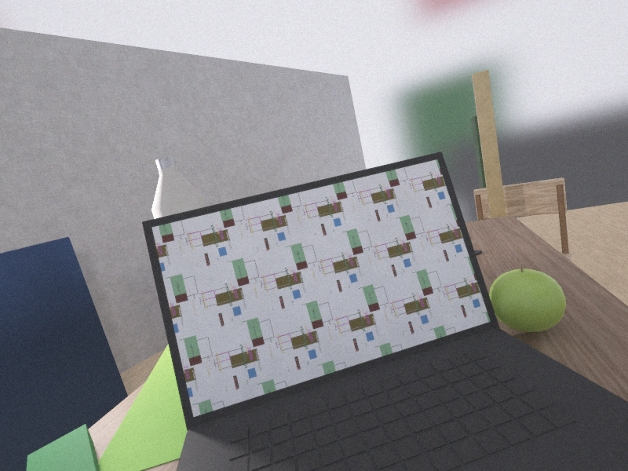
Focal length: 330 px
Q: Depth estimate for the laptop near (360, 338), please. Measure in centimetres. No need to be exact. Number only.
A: 36
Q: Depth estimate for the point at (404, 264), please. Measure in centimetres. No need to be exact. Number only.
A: 38
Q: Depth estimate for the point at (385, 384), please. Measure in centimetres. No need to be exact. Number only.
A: 33
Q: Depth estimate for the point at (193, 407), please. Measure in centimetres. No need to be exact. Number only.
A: 33
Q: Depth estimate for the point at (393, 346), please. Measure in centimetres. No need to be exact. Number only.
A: 36
